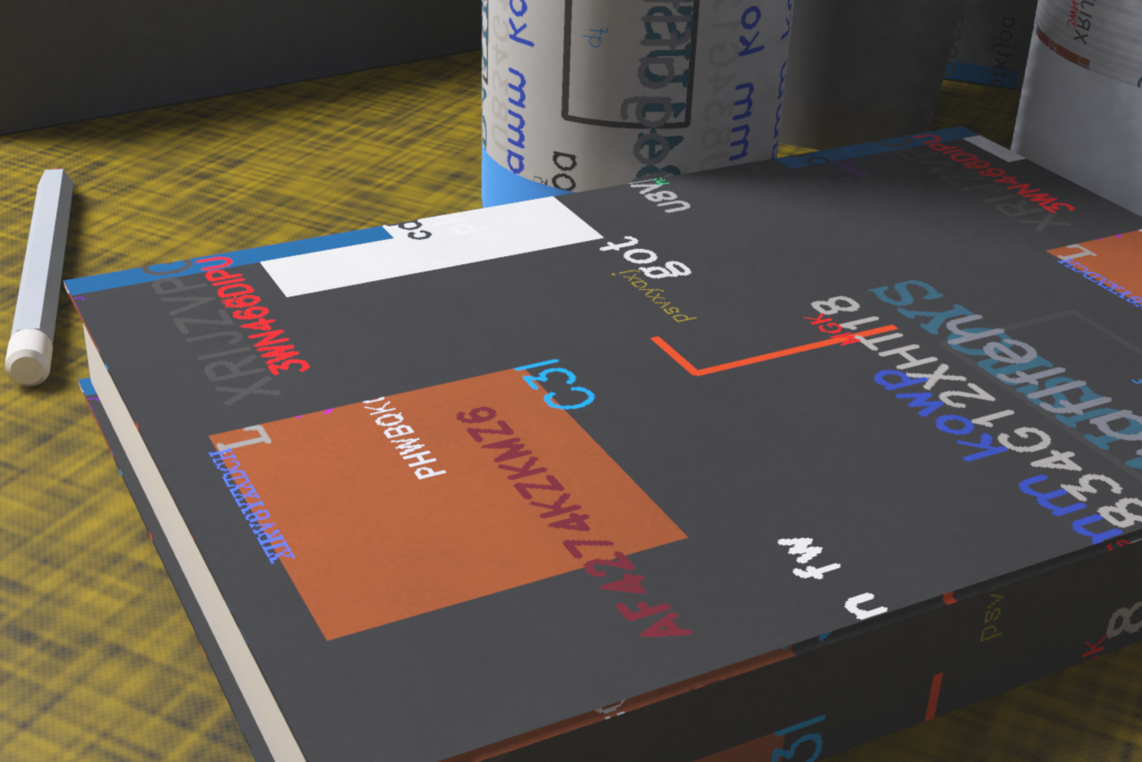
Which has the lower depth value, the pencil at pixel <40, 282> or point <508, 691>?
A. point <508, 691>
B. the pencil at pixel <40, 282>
A
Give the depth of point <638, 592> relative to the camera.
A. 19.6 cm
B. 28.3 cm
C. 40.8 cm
A
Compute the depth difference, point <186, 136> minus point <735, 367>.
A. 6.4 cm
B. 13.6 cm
B
